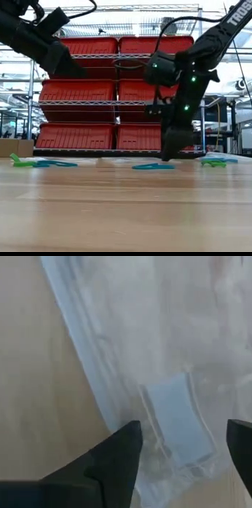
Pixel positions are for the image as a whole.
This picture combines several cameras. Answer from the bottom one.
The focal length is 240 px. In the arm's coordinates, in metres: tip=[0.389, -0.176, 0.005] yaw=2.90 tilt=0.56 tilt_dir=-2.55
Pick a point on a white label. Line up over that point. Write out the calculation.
White label: pixel (177, 420)
Going straight down, the gripper lands at: (183, 428)
Error right in the image ≈ 0.002 m
Error up in the image ≈ 0.003 m
Image right, in the arm's axes = (cos(yaw), sin(yaw)) = (cos(2.90), sin(2.90)) = (-0.971, 0.239)
Image up, in the arm's axes = (-sin(yaw), cos(yaw)) = (-0.239, -0.971)
Move = error right · image right + error up · image up = 0.002 · (-0.971, 0.239) + 0.003 · (-0.239, -0.971) = (-0.003, -0.002) m
Goal = tip + move = (0.389, -0.176) + (-0.003, -0.002) = (0.386, -0.178) m
Length of the move = √((-0.003)² + (-0.002)²) = 0.004 m
Lined up already (within 0.02 m)? 0.004 < 0.02, so yes
